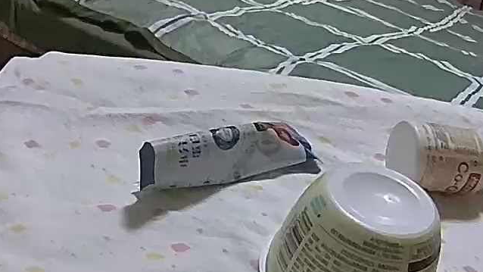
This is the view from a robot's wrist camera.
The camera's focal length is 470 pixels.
Any idea how wide the packet @ (231, 153) is? (Unit: cm) Reply in plain English. Answer: Just about 3.3 cm.
distance from camera to the paper bowl? (Unit: cm) Reply in plain English. Answer: Somewhere near 18.6 cm.
